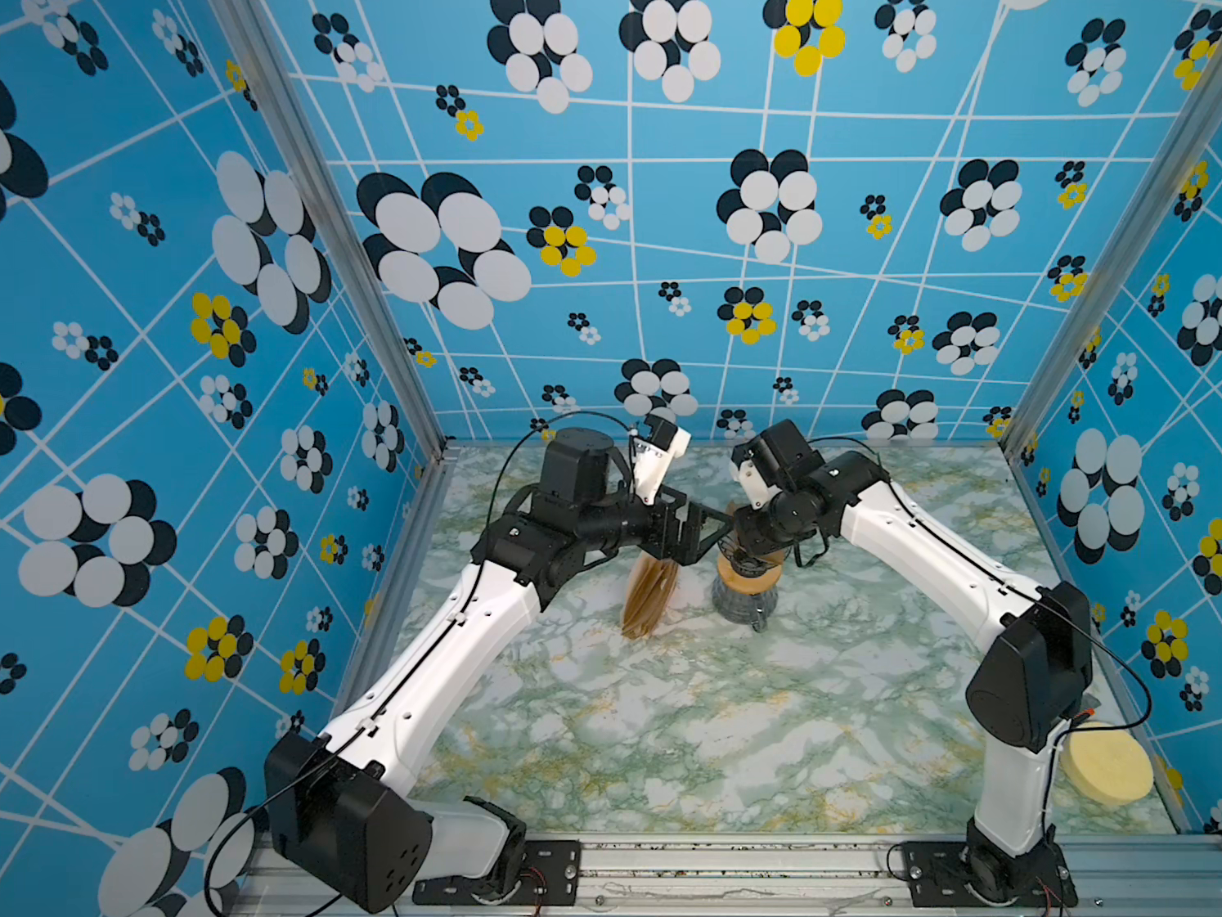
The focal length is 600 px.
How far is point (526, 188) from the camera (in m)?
0.885
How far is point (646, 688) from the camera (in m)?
0.913
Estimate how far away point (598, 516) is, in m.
0.612
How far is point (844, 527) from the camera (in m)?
0.608
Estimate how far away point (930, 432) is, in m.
1.251
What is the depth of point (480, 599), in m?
0.495
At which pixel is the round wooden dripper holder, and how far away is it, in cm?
(749, 586), 90.1 cm
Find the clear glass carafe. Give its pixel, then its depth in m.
(755, 609), 0.901 m
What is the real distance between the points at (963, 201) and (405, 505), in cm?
110.3
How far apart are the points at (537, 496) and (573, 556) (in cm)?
6.9
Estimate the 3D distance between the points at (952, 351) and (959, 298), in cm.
11.4
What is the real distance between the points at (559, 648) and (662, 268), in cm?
63.6
